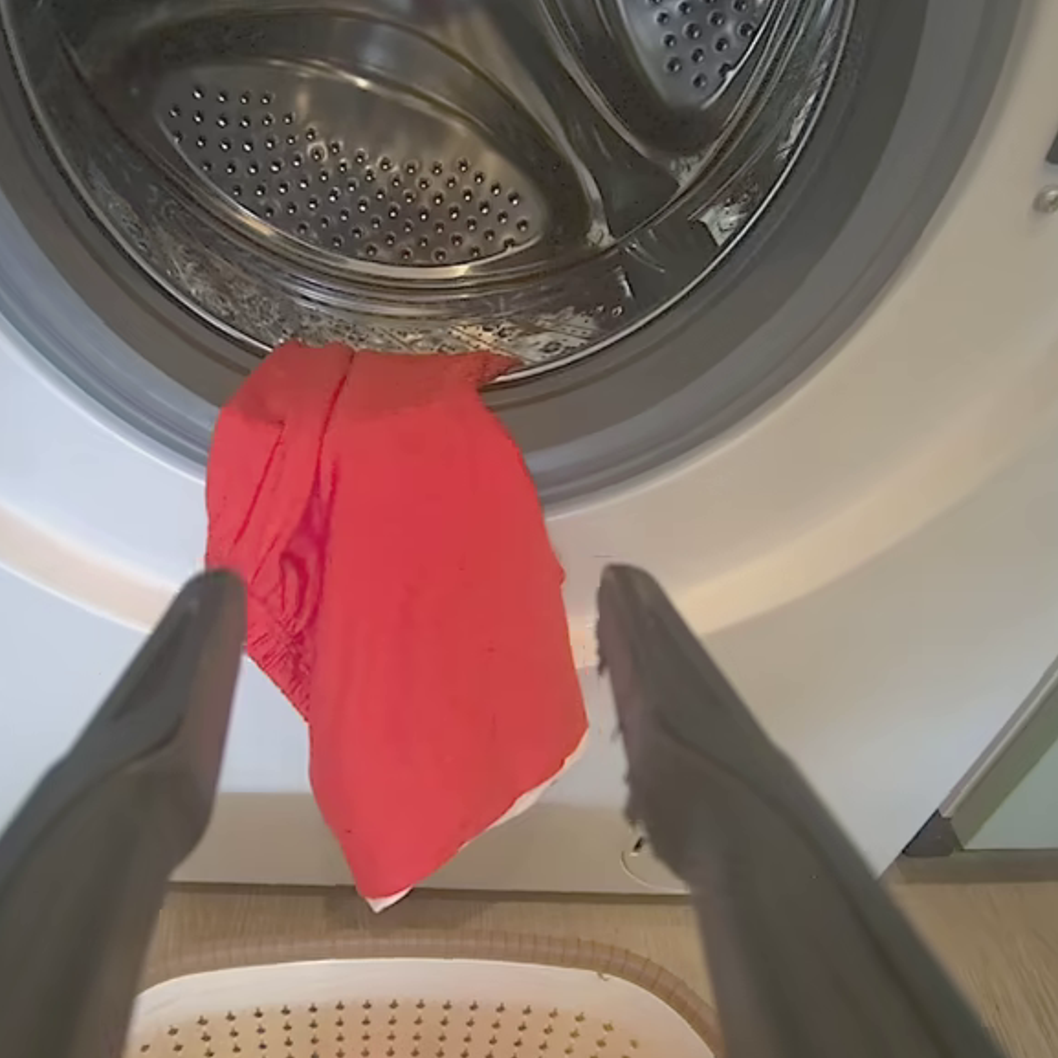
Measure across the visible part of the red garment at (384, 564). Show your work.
True size ≈ 21.4 cm
Edge pixels: (330, 347), (455, 851)
Apparent size = √((455 - 330)² + (851 - 347)²) = 519 px
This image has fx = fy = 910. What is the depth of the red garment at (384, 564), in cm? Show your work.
Distance = focal length · true size / apparent size = 910 · 21.4 / 519 = 37.5 cm
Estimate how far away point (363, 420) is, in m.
0.35
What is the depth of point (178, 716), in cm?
8.2
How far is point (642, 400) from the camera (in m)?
0.35
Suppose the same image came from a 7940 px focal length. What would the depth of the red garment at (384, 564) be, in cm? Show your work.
Distance = focal length · true size / apparent size = 7940 · 21.4 / 519 = 327.4 cm
